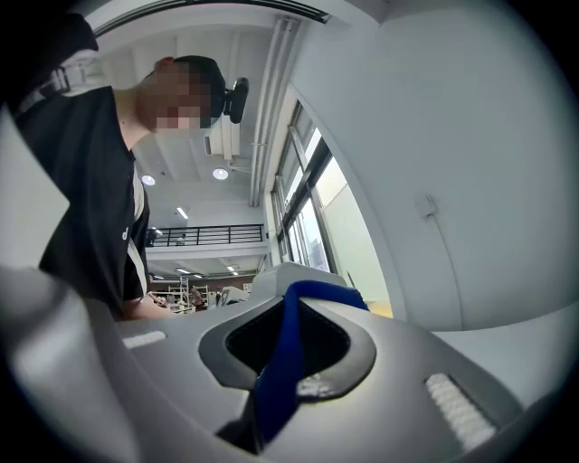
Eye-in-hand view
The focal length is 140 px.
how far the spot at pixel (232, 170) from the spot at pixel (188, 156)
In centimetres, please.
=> 157.8 centimetres
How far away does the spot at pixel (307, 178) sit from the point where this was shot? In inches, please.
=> 79.6 inches
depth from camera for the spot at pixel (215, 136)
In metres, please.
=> 3.155 metres
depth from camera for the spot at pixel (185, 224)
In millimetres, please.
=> 4532 millimetres
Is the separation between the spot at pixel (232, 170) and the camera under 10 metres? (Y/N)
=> Y
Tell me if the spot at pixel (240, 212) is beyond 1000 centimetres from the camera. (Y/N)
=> N
